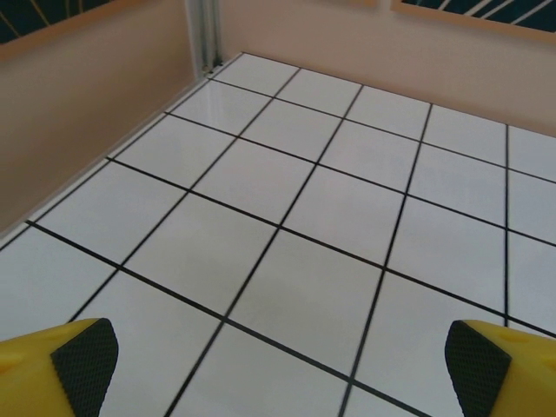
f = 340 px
[request] Estimate the real-world distance between the spot at (207,182) and the spot at (326,268).
[a] 0.151 m
[b] 0.079 m
[reply] a
[request] Between the spot at (241,353) and the spot at (396,155), how far is it?
[a] 0.464 m
[b] 0.283 m
[reply] b
[request] Can you tell me whether the spot at (241,353) or the spot at (326,268) is closer to the camera?
[a] the spot at (241,353)
[b] the spot at (326,268)
[reply] a
[request] Please determine how far apart the spot at (362,164) and the spot at (382,121) are.
[a] 0.097 m
[b] 0.204 m
[reply] a
[request] What's the depth to the spot at (207,182)?
[a] 0.355 m
[b] 0.742 m
[reply] a
[request] How much farther off is the spot at (382,121) than the spot at (362,164)?
[a] 0.098 m
[b] 0.059 m
[reply] b
